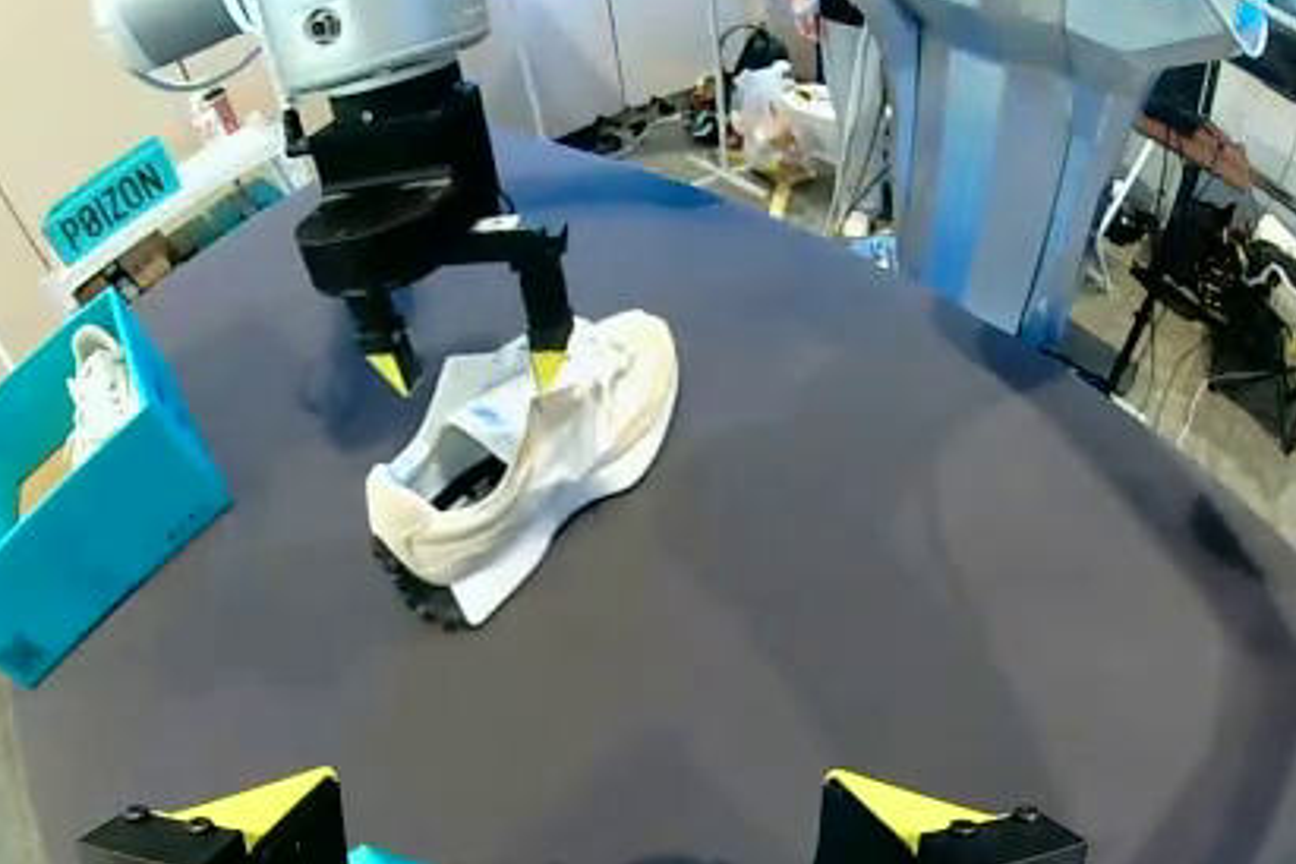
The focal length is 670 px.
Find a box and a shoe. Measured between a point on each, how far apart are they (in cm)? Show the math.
Box: pixel (29, 578), depth ~ 43.1 cm
Shoe: pixel (477, 515), depth ~ 40.1 cm
Difference in the image plane ~ 42.2 cm
Depth difference = 43.1 - 40.1 = 3.0 cm
Straight-line distance = sqrt(difference in the image plane**2 + depth difference**2) = sqrt(42.2**2 + 3.0**2) = 42.3 cm
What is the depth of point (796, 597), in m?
0.42
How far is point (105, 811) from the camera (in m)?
0.40
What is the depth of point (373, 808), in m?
0.39
